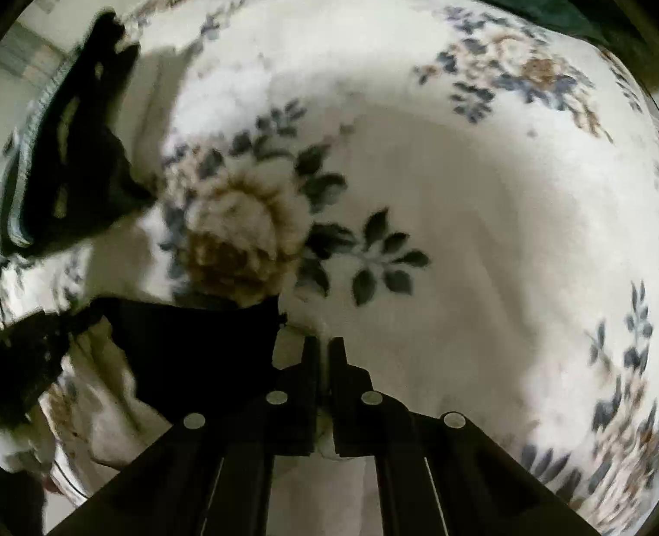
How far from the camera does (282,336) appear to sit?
0.375ft

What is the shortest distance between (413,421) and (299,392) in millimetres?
37

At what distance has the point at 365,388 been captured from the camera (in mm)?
81

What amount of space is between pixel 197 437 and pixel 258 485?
2.3 centimetres

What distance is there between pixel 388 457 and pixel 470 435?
25 millimetres

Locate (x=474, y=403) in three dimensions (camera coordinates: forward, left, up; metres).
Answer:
(0.102, -0.070, -0.064)

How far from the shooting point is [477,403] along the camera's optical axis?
0.102 m

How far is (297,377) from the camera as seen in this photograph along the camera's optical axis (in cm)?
8.5

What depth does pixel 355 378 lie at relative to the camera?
8.7cm

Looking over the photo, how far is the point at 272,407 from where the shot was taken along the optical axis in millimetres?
70

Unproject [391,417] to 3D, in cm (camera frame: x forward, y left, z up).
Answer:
(6.6, -1.8, -4.2)

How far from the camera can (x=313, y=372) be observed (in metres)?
0.088

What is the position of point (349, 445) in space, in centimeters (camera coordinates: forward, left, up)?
(6.1, -0.6, -4.9)

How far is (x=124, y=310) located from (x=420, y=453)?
0.159 m

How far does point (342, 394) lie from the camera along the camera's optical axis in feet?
0.260

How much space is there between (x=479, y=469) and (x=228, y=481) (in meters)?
0.061

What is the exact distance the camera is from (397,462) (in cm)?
5.0

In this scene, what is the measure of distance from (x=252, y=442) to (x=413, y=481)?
0.041 meters
